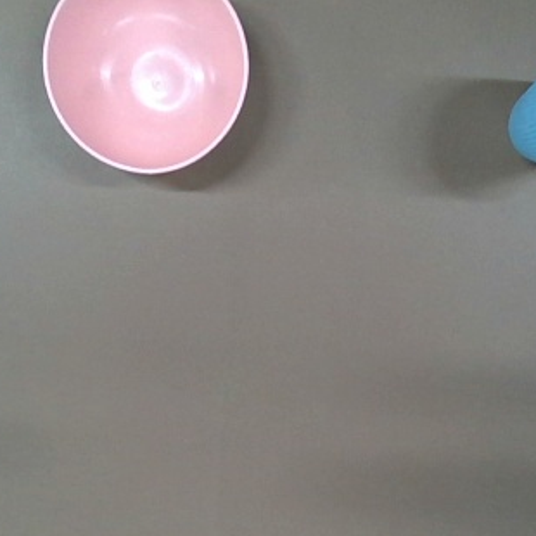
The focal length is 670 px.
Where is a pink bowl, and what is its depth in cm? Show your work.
Location: (144, 45)
Endpoints: (44, 63), (248, 63)
Apparent span = 248 − 44 = 204 px
Actual span ≈ 13.5 cm
Depth = focal length × actual span / apparent span = 670 × 13.5 / 204 = 44.3 cm
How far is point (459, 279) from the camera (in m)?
0.511
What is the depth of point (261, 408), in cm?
53.6
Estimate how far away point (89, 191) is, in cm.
50.5
